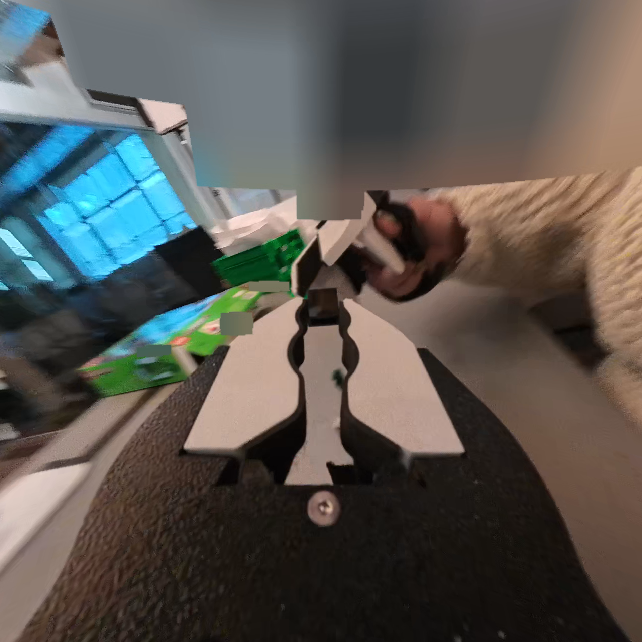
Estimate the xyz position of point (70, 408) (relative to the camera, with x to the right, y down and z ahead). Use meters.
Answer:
(-2.559, 0.889, 2.750)

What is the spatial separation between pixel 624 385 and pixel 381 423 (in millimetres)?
210

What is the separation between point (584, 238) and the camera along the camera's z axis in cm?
22.1

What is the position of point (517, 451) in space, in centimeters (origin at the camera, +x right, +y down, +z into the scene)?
(4.6, 3.1, 6.3)

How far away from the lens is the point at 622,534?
0.420 feet

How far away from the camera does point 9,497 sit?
0.37 meters

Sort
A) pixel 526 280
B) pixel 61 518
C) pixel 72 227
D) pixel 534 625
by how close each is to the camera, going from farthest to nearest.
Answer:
pixel 72 227, pixel 61 518, pixel 526 280, pixel 534 625

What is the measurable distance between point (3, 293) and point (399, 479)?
16.060 ft

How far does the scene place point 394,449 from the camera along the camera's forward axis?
0.209 feet

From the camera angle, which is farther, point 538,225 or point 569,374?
point 538,225

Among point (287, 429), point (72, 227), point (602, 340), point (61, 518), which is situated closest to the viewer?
point (287, 429)

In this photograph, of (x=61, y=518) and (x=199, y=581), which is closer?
(x=199, y=581)

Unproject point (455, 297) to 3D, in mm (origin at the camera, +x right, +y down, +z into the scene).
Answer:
(175, -30, 352)

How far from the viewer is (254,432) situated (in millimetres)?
67

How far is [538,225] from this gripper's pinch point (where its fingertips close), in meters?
0.21

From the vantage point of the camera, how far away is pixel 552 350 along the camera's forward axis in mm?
226

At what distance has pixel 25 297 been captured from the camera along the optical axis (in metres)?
3.29

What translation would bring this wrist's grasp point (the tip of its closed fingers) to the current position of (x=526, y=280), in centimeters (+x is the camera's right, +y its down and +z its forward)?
(20.1, -3.1, 12.1)

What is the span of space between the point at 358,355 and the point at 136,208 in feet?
17.42

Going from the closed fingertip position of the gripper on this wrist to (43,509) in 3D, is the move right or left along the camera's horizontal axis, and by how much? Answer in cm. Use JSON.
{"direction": "left", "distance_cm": 32.9}

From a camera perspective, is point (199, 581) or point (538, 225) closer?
point (199, 581)

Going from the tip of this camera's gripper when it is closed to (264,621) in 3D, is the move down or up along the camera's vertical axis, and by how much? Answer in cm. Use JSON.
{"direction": "down", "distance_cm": 5.1}

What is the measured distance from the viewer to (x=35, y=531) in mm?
296

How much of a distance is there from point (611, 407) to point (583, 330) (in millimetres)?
92

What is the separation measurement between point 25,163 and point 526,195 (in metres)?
5.27

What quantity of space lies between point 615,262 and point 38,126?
501.1 centimetres

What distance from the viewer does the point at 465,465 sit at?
0.198 feet
